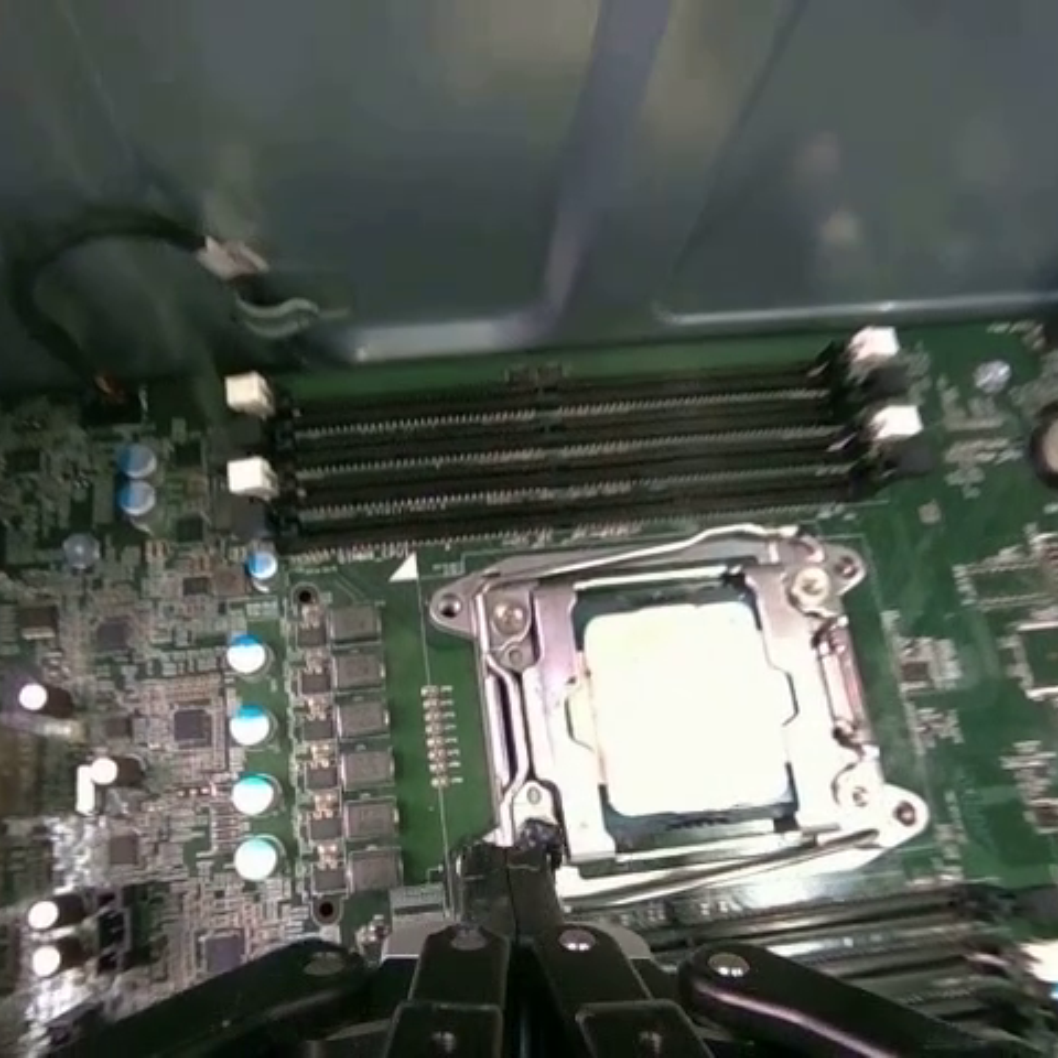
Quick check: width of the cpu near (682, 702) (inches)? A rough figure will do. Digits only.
2
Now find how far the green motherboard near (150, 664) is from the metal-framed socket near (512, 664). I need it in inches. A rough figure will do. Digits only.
3
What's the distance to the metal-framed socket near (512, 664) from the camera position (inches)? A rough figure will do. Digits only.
8
